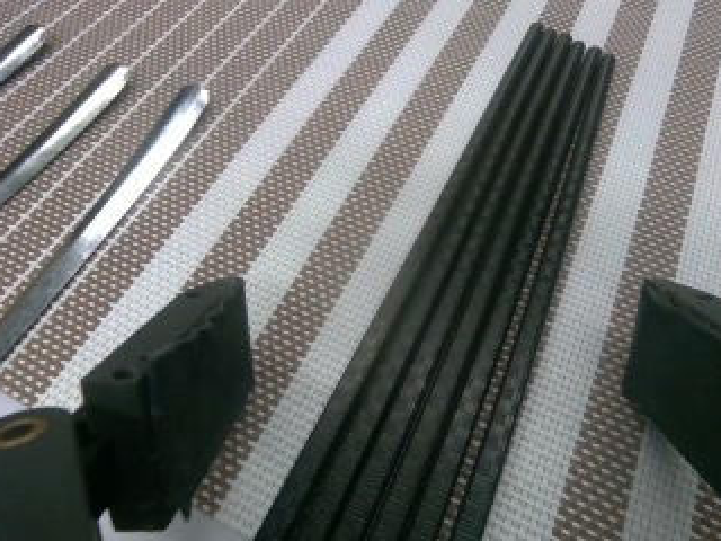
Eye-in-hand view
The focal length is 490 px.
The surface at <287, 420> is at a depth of 3.9 in.
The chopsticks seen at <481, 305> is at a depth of 4.1 in.
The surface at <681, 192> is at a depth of 4.7 in.
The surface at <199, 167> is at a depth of 5.2 in.
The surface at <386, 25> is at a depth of 6.2 in.
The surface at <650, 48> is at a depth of 5.8 in.
